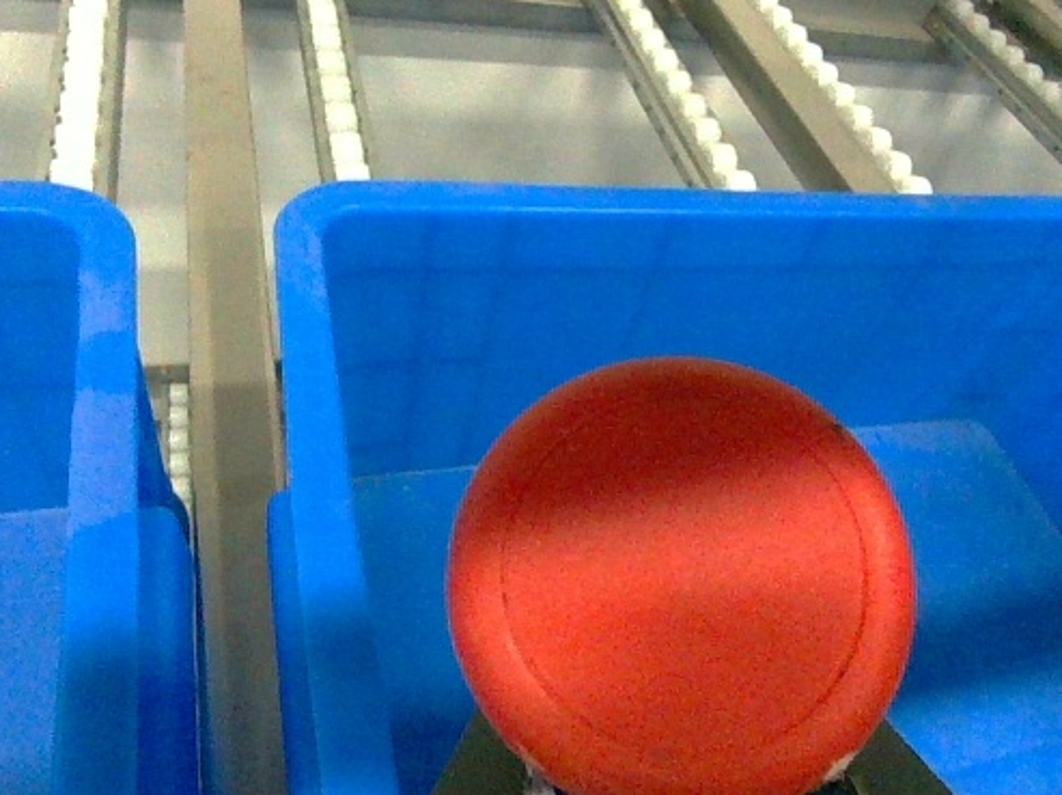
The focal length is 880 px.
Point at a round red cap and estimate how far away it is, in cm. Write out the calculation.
Position in the image: (683, 589)
Opposite edges: (446, 590), (916, 590)
Apparent span = 916 - 446 = 470 px
True span ~ 3.6 cm
Depth = focal length * true span / apparent span = 880 * 3.6 / 470 = 6.7 cm
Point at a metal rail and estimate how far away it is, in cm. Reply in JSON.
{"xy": [222, 457], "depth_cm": 40.3}
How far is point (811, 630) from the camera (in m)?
0.066
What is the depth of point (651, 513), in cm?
6.7
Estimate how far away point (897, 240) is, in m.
0.381
